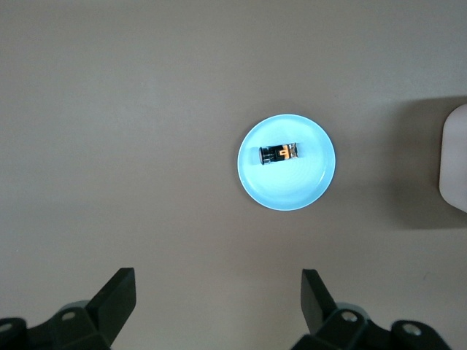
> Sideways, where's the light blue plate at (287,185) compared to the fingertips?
The TCP must translate sideways to align with the light blue plate at (287,185), by 11.3 centimetres right.
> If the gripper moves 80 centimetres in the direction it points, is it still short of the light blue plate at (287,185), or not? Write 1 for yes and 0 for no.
0
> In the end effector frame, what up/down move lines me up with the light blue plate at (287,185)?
The TCP, moving up or down in the tool frame to center on the light blue plate at (287,185), needs to go 1.2 centimetres up.
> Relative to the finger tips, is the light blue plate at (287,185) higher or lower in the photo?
The light blue plate at (287,185) is higher in the photo.
